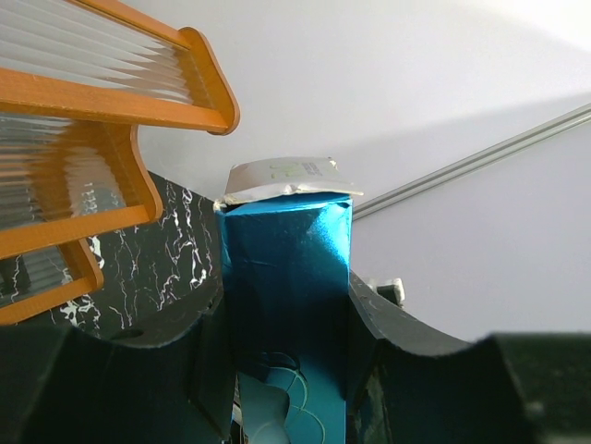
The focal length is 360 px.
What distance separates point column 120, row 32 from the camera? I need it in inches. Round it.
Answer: 11 in.
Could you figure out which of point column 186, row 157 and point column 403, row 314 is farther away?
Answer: Point column 186, row 157.
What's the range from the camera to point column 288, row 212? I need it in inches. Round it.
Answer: 4 in.
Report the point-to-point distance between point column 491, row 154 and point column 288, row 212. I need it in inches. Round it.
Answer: 36 in.
